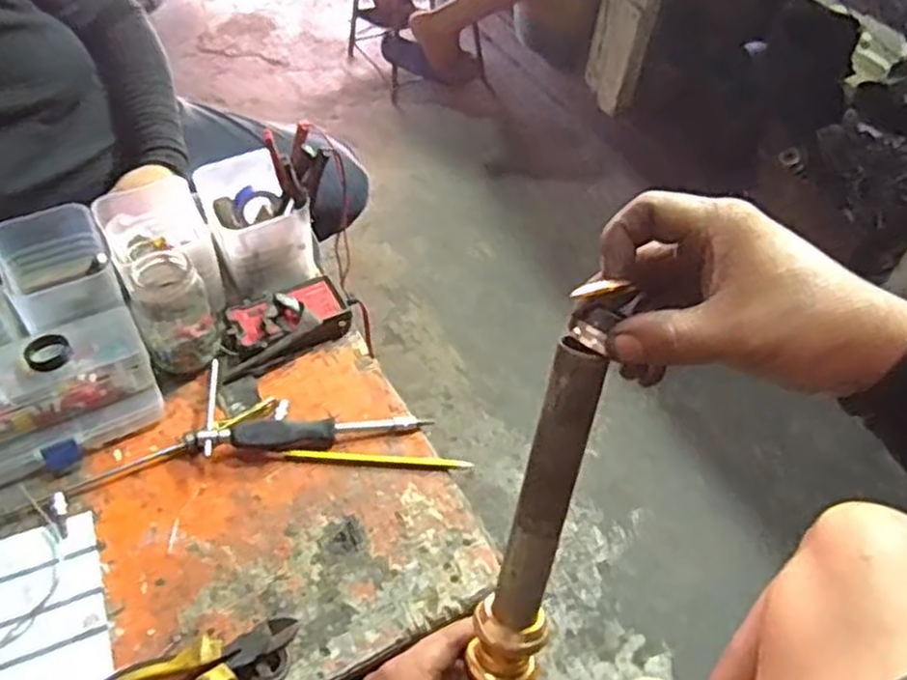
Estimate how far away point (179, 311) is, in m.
0.65
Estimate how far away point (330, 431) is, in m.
0.64
